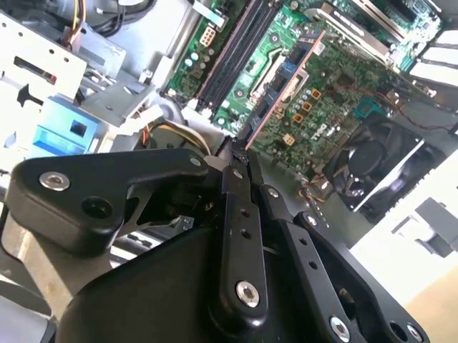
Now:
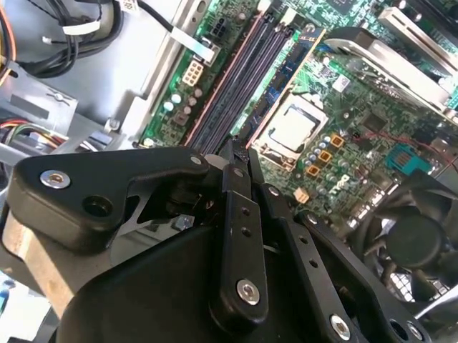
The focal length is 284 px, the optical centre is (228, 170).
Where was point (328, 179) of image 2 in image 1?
[309, 126]
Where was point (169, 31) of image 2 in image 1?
[192, 3]
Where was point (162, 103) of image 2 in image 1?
[183, 60]
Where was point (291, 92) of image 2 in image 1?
[281, 54]
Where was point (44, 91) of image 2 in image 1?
[103, 44]
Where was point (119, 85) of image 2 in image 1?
[149, 48]
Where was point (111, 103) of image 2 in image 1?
[144, 62]
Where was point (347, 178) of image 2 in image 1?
[325, 126]
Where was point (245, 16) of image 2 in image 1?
out of view
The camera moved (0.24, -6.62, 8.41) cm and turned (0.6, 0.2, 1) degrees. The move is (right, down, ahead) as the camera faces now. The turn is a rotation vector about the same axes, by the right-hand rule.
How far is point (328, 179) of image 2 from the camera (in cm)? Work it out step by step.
In image 1: (309, 126)
Lens distortion: small
Without the rotation = (309, 126) rotated by (-0.6, -0.2, -1) degrees = (307, 128)
Parallax in y = 128 - 179 = -51 px
Pixels from centre = 128 - 170 = -42 px
Depth = (focal length * move down - pixels from centre * move ahead) / parallax = (284 * (-6.62) - (-42) * 8.41) / (-51) = (-1880.08 - (-353.22)) / (-51) = -1526.86 / (-51) = 29.9 cm
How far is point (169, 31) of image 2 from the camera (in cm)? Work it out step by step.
In image 1: (192, 3)
Lens distortion: small
Without the rotation = (192, 3) rotated by (-0.6, -0.2, -1) degrees = (188, 8)
Parallax in y = 8 - 31 = -23 px
Pixels from centre = 8 - 170 = -162 px
Depth = (focal length * move down - pixels from centre * move ahead) / parallax = (284 * (-6.62) - (-162) * 8.41) / (-23) = (-1880.08 - (-1362.42)) / (-23) = -517.66 / (-23) = 22.5 cm
